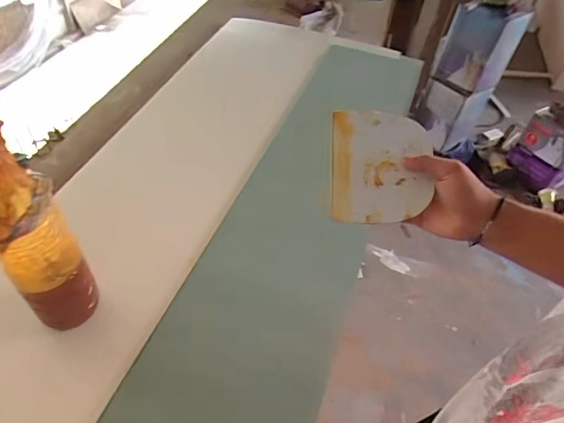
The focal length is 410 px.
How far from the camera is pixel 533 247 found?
0.462m

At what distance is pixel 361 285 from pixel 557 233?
122.1cm

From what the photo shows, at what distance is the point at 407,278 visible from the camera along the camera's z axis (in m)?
1.712

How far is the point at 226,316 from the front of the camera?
22.80 inches

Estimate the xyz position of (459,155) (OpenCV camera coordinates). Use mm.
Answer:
(1010, -323, 2443)

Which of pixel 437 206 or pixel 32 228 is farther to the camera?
pixel 437 206

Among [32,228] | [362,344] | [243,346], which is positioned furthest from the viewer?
[362,344]

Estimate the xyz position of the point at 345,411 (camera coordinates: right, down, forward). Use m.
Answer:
(0.206, 0.657, 1.361)

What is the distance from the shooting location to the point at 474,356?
146.3 cm

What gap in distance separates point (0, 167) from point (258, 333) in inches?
14.80

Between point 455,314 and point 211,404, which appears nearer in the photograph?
point 211,404

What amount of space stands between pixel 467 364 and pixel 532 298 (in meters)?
0.404

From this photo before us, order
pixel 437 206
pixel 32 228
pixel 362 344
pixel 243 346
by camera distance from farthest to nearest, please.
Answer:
1. pixel 362 344
2. pixel 243 346
3. pixel 437 206
4. pixel 32 228

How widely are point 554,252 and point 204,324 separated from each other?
42.7cm

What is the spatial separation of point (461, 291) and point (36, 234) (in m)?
1.620

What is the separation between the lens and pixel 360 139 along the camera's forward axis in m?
0.532

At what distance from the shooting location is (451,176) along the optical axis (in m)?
0.472

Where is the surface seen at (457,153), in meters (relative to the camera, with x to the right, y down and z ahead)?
(0.994, -0.331, 2.426)

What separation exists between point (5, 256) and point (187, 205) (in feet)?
2.701

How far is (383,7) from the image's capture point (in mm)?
1630

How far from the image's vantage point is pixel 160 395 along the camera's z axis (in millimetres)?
492

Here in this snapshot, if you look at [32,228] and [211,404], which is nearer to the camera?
[32,228]

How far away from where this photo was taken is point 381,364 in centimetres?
144.6
